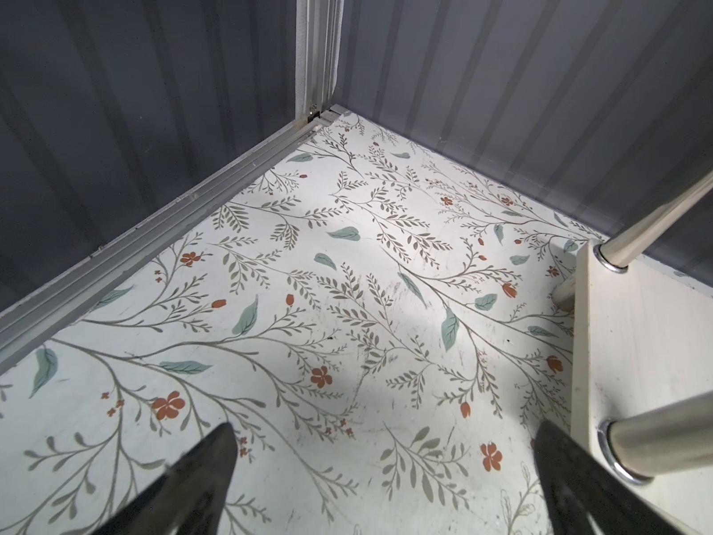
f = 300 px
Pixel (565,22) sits 0.309 m from the camera.
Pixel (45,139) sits 0.232 m from the camera.
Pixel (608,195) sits 0.387 m from the camera.
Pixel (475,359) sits 0.239 m from the camera.
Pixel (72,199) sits 0.264 m from the camera.
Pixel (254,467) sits 0.179 m from the camera.
